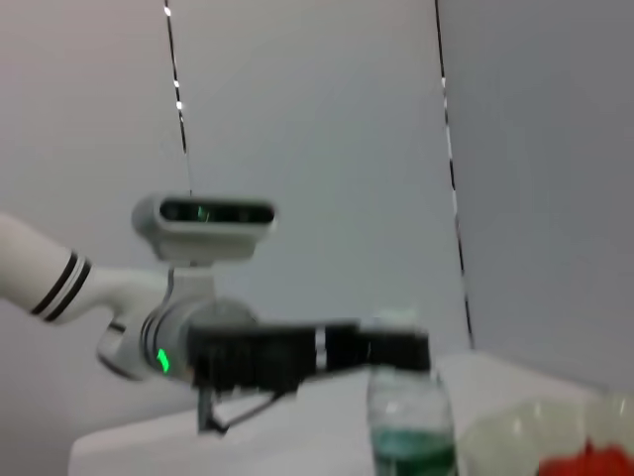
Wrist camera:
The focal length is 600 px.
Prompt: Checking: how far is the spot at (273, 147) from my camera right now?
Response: 883 mm.

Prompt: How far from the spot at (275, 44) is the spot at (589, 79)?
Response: 434 mm.

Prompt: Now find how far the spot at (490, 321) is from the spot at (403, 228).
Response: 193 mm.

